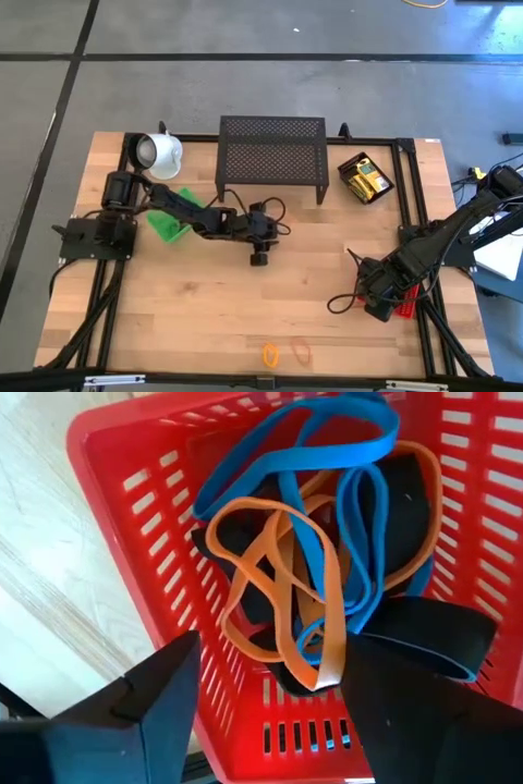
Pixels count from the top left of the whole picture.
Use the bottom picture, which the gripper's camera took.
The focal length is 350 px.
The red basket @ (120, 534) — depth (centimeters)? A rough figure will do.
It's 9cm away.
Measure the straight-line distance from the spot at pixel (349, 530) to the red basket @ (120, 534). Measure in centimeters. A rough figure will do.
Looks like 7cm.
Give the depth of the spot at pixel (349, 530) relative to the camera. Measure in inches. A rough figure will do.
5in.
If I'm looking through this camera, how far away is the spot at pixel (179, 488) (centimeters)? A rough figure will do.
I'd estimate 13cm.
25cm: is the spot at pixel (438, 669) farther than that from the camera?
no
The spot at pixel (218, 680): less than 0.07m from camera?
no
